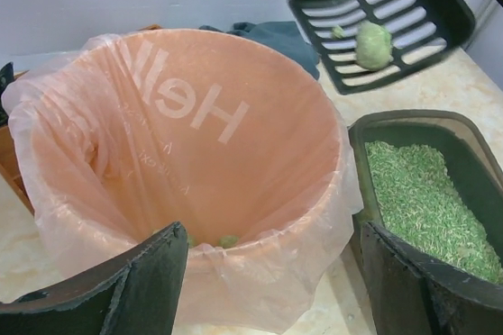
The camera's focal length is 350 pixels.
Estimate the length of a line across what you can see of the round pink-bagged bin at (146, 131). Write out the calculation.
Actual size ≈ 25.0 cm
Edge pixels: (18, 160), (358, 192)
Size in the image = √((358 - 18)² + (192 - 160)²) = 342 px
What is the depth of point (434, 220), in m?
0.498
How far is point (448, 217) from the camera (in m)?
0.524
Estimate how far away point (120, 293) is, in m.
0.085
